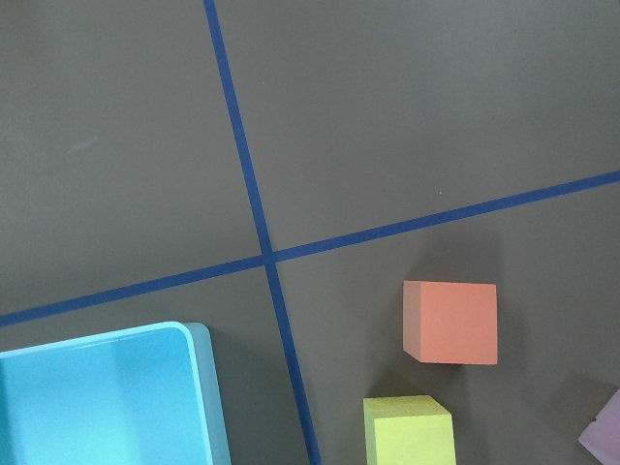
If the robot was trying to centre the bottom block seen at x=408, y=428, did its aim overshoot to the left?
yes
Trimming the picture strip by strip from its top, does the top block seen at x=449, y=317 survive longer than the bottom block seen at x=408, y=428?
no
